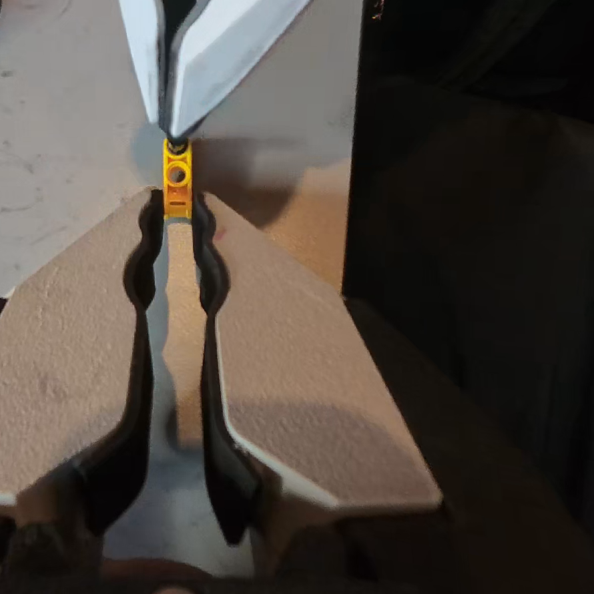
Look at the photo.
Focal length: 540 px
camera to pixel (13, 191) distance pls
=> 14.2 cm
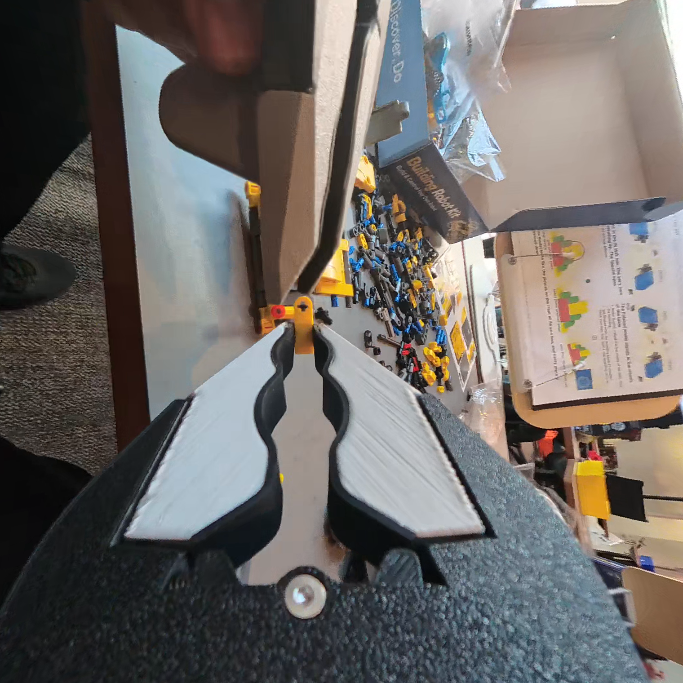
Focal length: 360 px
camera to pixel (351, 107) distance pls
=> 14.0 cm
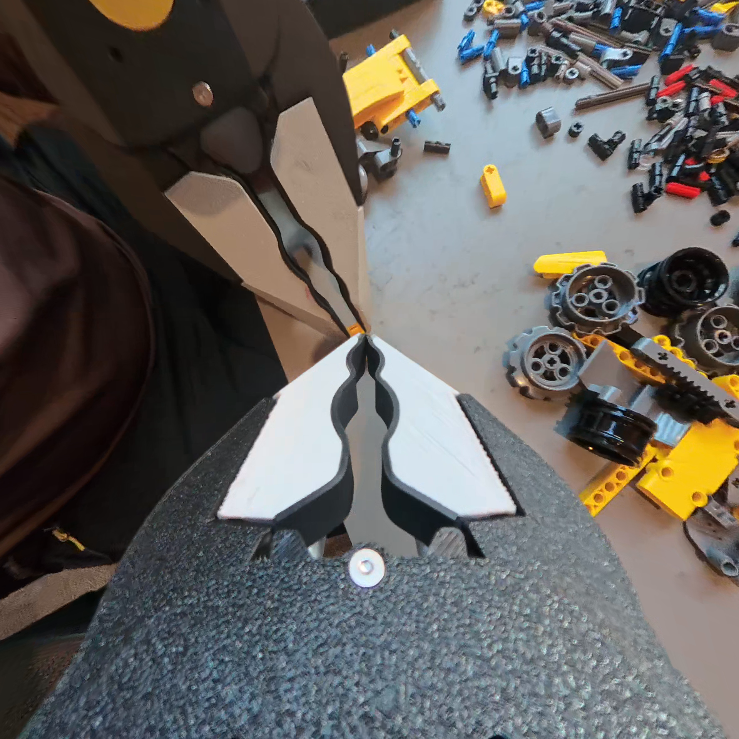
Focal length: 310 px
camera to pixel (656, 308) distance pls
=> 16.7 cm
